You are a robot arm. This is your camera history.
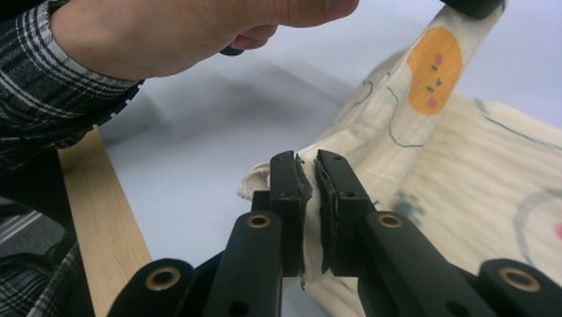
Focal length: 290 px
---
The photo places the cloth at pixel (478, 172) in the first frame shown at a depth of 15.1cm.
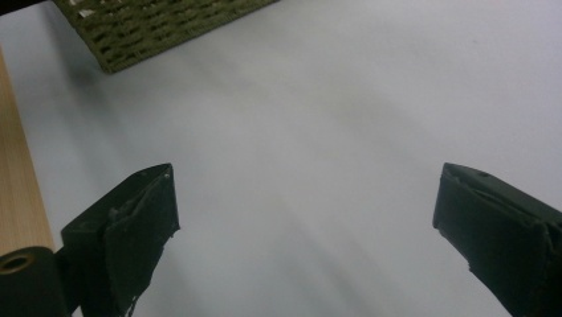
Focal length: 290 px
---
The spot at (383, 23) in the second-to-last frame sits 24.3cm from the camera.
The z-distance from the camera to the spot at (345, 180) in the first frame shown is 8.3cm.
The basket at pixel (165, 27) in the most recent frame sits 26.3cm from the camera.
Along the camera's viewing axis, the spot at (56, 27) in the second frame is 31.1cm out.
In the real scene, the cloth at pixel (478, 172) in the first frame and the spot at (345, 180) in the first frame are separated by 11.0cm, point to point.
